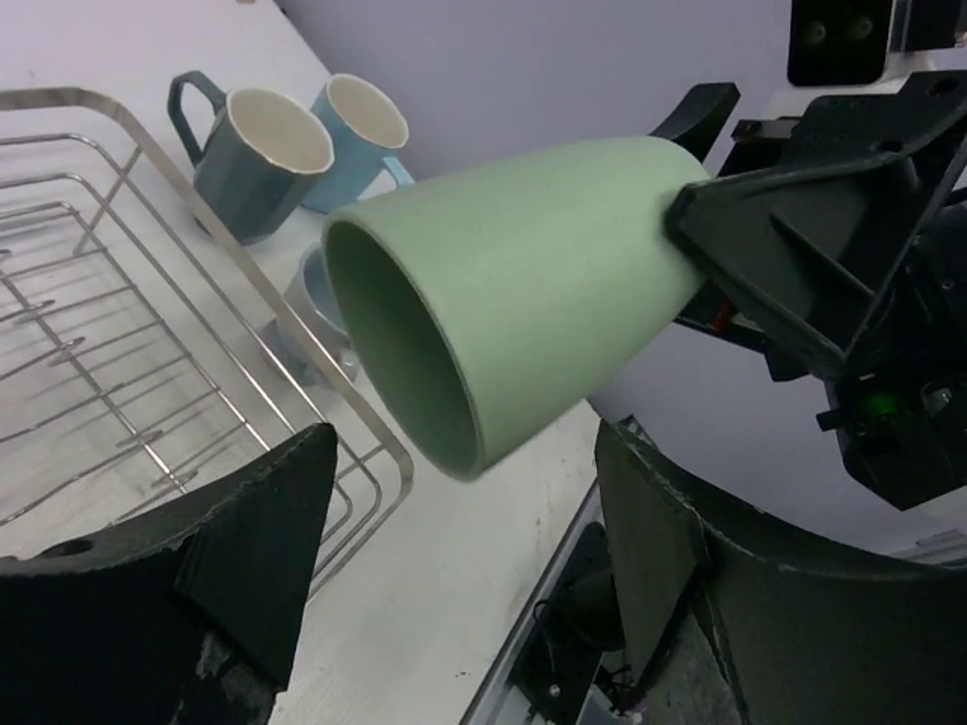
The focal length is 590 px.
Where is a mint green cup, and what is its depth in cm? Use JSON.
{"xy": [499, 286], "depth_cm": 13.0}
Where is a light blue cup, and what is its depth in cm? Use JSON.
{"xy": [364, 121], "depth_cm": 54.1}
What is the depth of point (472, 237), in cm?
13.2
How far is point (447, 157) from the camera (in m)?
0.753
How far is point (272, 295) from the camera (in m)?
0.365
